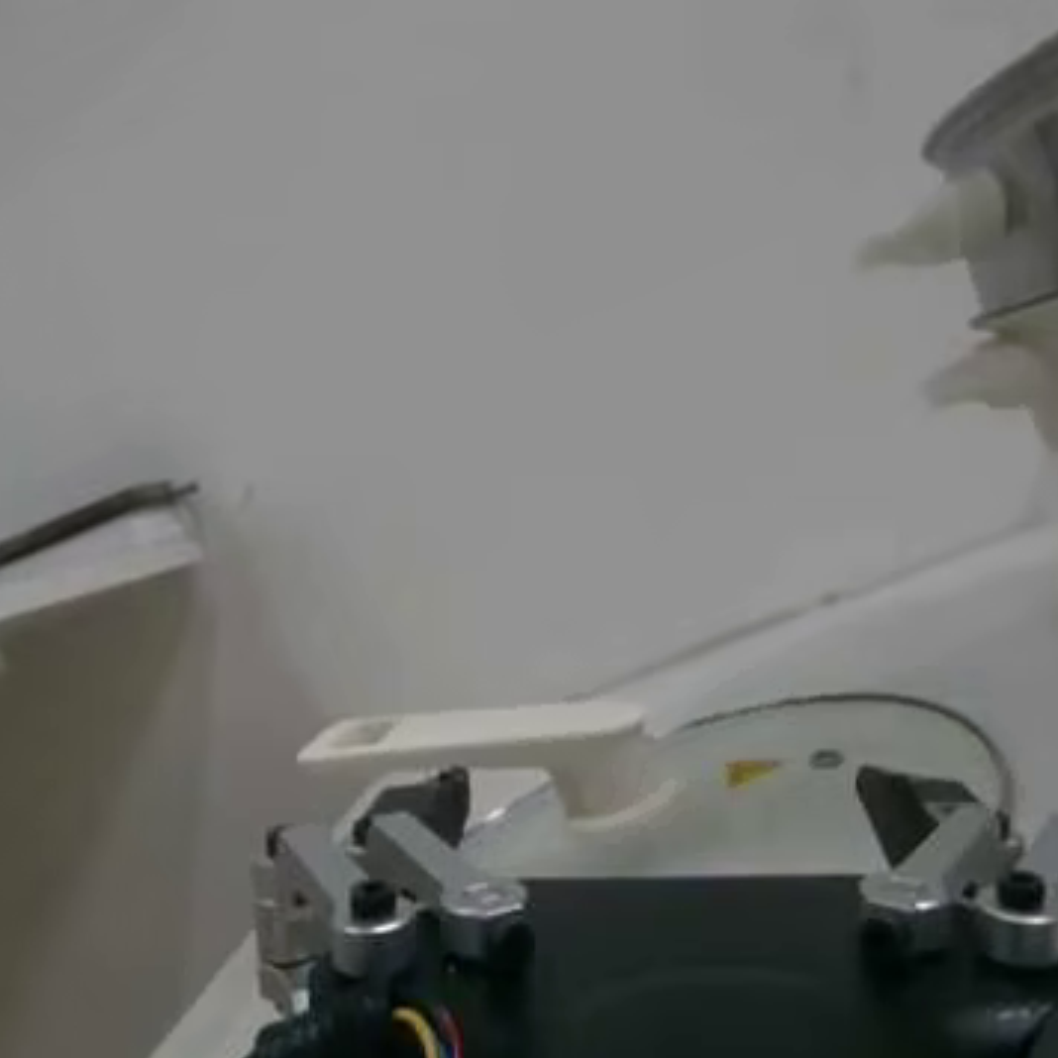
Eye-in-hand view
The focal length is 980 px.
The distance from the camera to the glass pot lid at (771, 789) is 14.9 inches.
